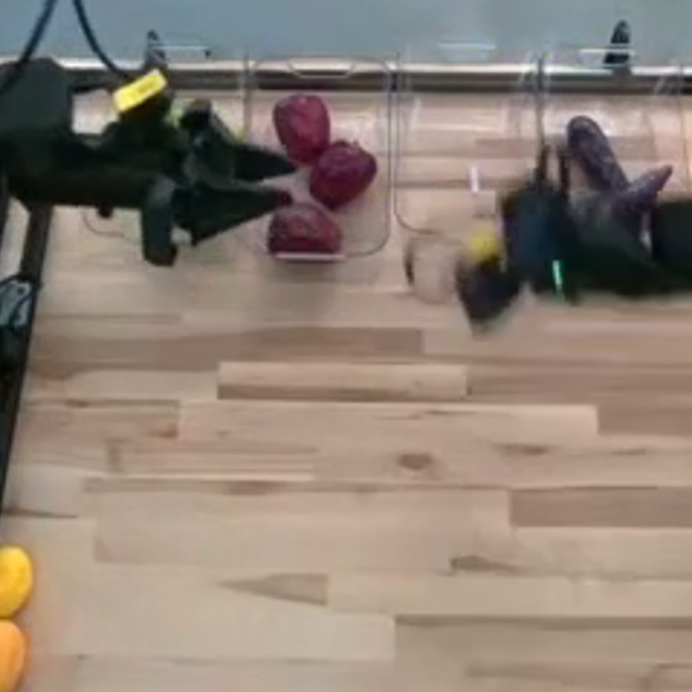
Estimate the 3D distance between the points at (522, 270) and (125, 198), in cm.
36.4
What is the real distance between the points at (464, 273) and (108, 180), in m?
0.320
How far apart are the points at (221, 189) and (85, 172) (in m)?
0.103
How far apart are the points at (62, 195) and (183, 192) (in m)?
0.105
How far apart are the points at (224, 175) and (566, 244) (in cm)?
27.4
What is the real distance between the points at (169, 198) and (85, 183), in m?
0.099
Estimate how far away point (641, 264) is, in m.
0.728
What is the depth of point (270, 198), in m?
0.674
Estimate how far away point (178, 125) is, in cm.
74.0
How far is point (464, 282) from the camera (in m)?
0.811
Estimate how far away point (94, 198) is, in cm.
68.1
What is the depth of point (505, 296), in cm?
82.7
